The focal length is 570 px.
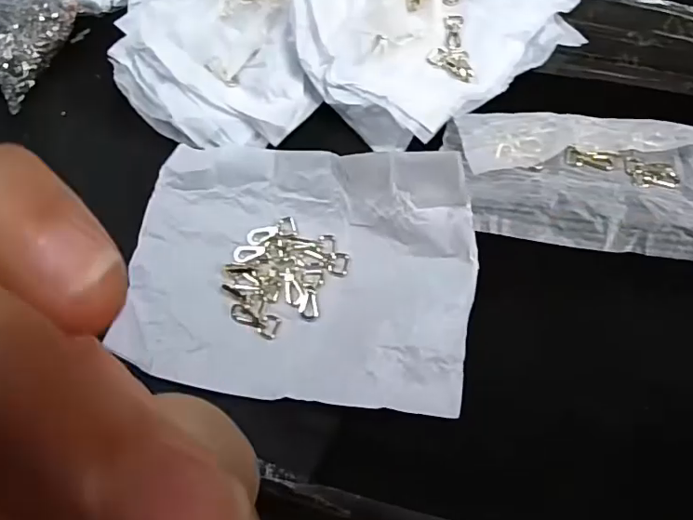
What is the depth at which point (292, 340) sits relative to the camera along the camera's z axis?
0.490m

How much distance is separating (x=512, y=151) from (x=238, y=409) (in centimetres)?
35.1

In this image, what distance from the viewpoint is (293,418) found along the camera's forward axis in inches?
18.12

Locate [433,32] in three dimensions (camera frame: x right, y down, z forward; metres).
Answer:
(0.087, -0.245, 0.578)

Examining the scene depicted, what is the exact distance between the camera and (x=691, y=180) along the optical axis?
481 millimetres

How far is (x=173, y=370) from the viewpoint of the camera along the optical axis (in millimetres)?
500

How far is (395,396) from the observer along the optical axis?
0.437 meters

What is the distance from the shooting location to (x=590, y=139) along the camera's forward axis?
20.24 inches

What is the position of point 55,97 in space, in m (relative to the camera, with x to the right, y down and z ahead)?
(-0.456, -0.220, 0.760)

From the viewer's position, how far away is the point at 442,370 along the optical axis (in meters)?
0.448

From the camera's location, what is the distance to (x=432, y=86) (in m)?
0.540

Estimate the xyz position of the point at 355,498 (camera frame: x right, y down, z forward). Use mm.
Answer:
(-2, 190, 429)

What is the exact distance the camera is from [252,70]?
576mm
